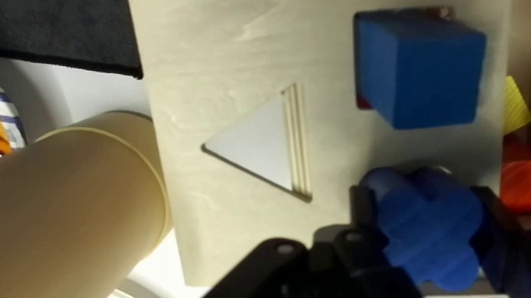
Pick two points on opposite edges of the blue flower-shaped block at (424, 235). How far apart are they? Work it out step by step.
Real span ≈ 4.0 cm
Endpoints: (424, 168), (424, 282)
Apparent span = 282 - 168 = 114 px
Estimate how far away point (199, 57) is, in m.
0.16
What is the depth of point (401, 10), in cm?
14.9
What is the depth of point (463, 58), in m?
0.12
